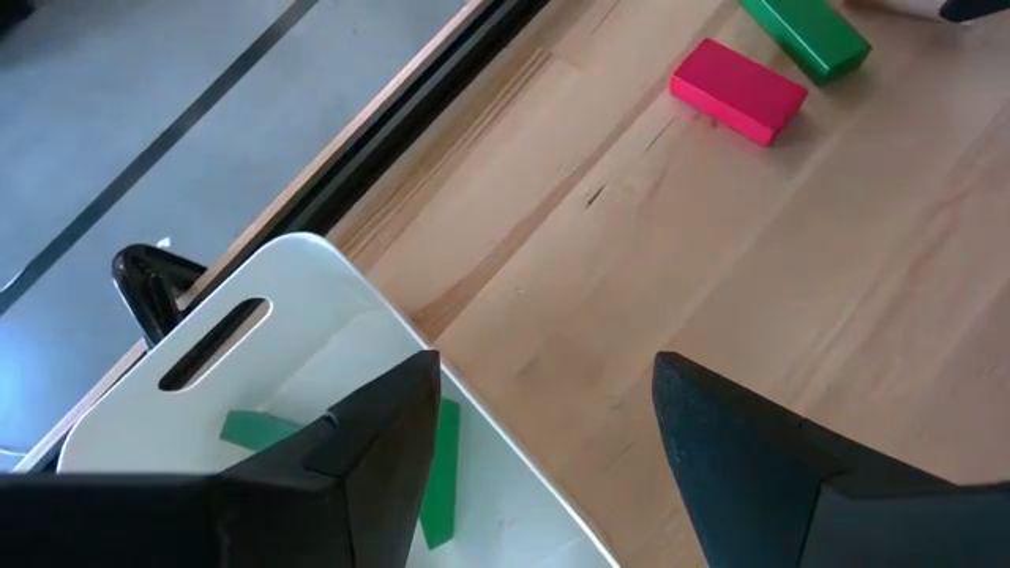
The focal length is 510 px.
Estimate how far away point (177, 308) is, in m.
0.28
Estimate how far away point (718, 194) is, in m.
0.26
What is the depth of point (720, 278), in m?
0.24
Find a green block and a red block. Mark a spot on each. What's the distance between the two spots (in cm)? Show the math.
Green block: at (808, 29), depth ≈ 26.0 cm
Red block: at (737, 92), depth ≈ 25.7 cm
Difference in the image plane ≈ 5.1 cm
Depth difference = 26.0 − 25.7 = 0.3 cm
Straight-line distance = √(difference in the image plane² + depth difference²) = √(5.1² + 0.3²) = 5.1 cm
